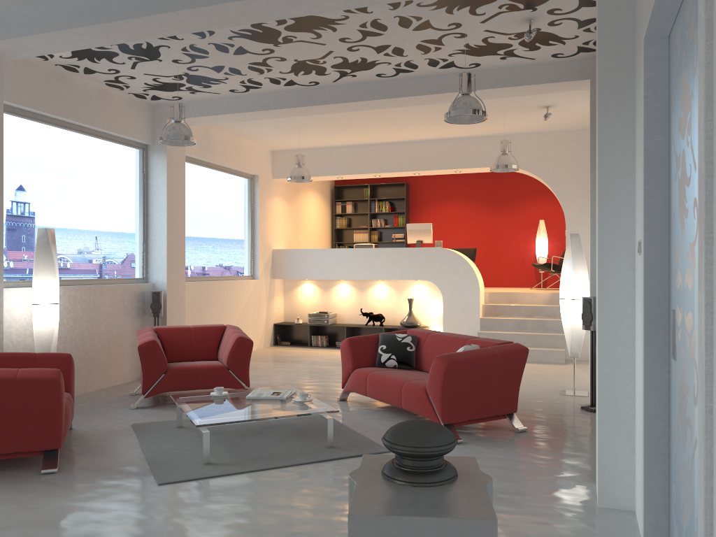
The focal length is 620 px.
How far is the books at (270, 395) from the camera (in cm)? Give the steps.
Endpoints: (247, 394), (292, 395)
Actual size: about 38.8 cm
Apparent size = sqrt((292 - 247)^2 + (395 - 394)^2) = 45 px
Depth = focal length * actual size / apparent size = 620 * 38.8 / 45 = 534.6 cm
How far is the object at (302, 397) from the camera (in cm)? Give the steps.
Endpoints: (292, 399), (311, 395)
Actual size: about 15.9 cm
Apparent size = sqrt((311 - 292)^2 + (399 - 395)^2) = 19 px
Depth = focal length * actual size / apparent size = 620 * 15.9 / 19 = 518.8 cm
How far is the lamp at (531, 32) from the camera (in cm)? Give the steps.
Endpoints: (531, 21), (524, 39)
Actual size: about 16.4 cm
Apparent size = sqrt((531 - 524)^2 + (39 - 21)^2) = 19 px
Depth = focal length * actual size / apparent size = 620 * 16.4 / 19 = 535.2 cm
